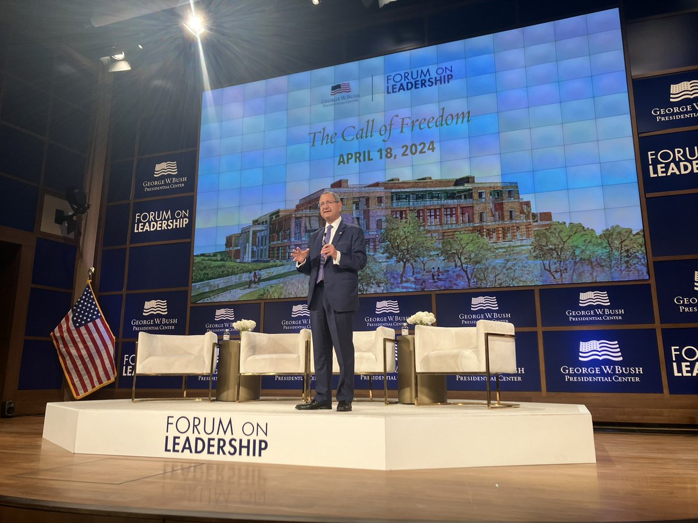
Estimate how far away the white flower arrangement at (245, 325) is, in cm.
531.6
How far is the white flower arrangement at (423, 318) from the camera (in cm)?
488.3
